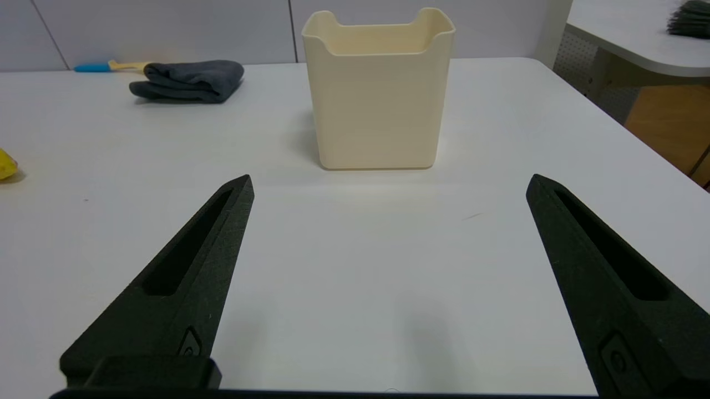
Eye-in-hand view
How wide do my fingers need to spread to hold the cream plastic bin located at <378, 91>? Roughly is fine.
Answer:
108 mm
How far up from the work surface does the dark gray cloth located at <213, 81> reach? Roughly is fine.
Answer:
48 mm
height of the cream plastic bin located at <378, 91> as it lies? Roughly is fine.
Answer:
120 mm
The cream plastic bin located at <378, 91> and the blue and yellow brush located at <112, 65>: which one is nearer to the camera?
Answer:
The cream plastic bin
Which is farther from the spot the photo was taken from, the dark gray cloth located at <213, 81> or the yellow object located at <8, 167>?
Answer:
The dark gray cloth
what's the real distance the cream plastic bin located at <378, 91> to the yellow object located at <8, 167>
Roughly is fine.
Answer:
356 mm
